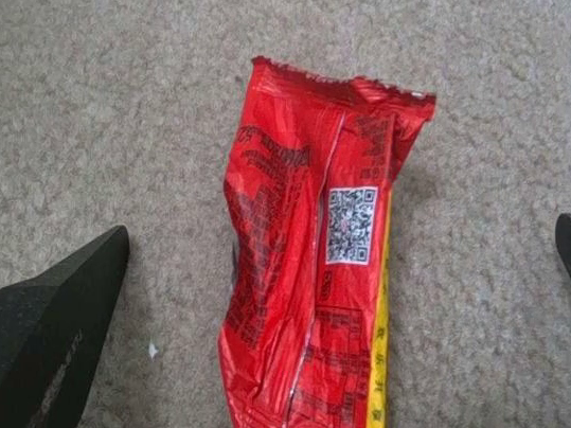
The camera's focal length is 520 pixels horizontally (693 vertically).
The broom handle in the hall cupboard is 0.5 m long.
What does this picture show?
A crinkled red packet with dark printing and a QR code lies on a carpet between two dark gripper fingers.
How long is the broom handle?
0.5 m
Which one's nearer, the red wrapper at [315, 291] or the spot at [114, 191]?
The nearer one is the red wrapper at [315, 291].
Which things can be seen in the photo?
A red packet, a carpet, a tiny white speck and two dark gripper fingers.
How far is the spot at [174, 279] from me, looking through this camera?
The depth is 124 mm.
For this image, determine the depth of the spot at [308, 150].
The camera is 119 mm from the spot at [308, 150].
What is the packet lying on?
On a greyish-beige carpet.
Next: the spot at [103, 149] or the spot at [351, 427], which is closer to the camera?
Looks like the spot at [351, 427].
